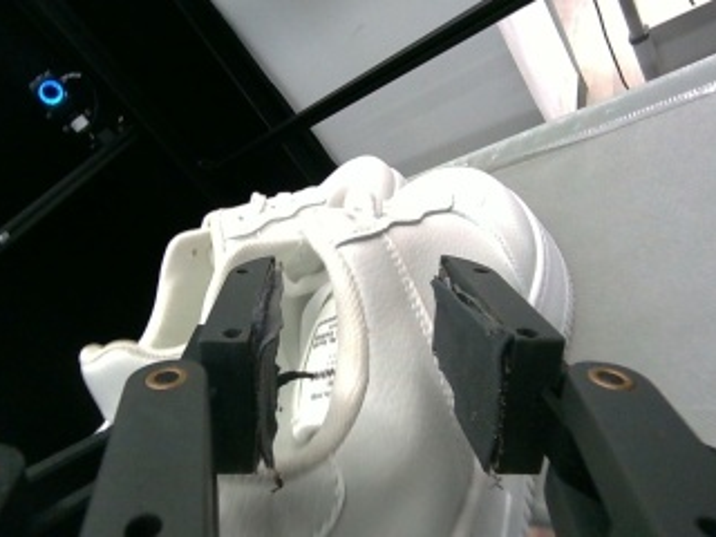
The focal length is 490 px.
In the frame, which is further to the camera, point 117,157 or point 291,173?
point 291,173

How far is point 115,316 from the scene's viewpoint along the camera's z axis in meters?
1.201

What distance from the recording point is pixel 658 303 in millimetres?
195

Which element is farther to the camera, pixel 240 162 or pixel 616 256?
pixel 240 162

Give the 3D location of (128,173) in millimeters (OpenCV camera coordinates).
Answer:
(-623, -258, 1267)

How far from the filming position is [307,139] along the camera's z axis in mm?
1723

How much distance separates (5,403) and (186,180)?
0.736 m

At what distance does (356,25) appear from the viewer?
1361 mm

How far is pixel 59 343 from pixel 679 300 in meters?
1.238

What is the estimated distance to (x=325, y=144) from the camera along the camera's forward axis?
6.006ft

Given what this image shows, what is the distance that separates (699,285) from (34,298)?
1236 millimetres

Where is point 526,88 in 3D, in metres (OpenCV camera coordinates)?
(0.473, -0.509, 1.413)

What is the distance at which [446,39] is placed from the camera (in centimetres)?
84.9

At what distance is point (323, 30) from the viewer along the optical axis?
1.405m

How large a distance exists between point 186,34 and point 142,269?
0.646 m

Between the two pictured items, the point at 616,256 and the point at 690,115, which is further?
the point at 690,115

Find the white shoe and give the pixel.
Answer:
(426, 294)

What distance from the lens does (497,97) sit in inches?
57.60
